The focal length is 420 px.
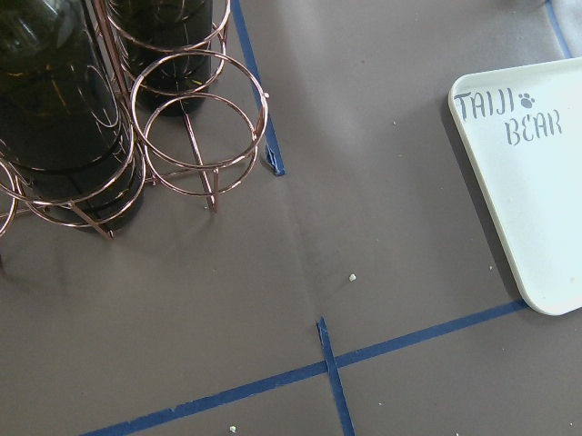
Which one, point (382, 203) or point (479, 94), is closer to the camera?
point (382, 203)

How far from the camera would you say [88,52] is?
19.1cm

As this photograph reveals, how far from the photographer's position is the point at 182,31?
0.298m

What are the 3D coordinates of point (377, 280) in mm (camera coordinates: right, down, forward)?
(81, 56, 395)

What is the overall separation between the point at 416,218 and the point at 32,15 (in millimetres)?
350

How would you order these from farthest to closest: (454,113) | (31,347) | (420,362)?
(454,113) → (420,362) → (31,347)

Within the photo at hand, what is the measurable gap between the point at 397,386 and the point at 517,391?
0.402 ft

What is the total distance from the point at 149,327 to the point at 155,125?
7.00 inches

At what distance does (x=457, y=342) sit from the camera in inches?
15.63

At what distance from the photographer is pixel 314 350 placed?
367mm

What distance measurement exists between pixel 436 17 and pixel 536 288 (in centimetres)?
32.0

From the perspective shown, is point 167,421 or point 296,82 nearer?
point 167,421

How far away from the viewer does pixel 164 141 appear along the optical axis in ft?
1.254

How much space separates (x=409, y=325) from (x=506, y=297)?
110mm

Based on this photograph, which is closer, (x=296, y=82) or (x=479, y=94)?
(x=296, y=82)

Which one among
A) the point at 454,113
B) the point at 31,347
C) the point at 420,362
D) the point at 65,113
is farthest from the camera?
the point at 454,113

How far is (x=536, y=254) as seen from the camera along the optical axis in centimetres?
43.7

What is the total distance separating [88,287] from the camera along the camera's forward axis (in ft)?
1.117

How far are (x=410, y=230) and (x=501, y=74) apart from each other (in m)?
0.222

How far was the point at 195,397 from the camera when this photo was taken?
0.338 meters

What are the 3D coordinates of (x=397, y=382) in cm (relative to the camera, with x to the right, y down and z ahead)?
(9.5, 14.5, 37.6)

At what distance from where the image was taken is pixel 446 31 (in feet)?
1.591

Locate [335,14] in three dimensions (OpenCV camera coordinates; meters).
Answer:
(0.047, -0.224, 0.458)
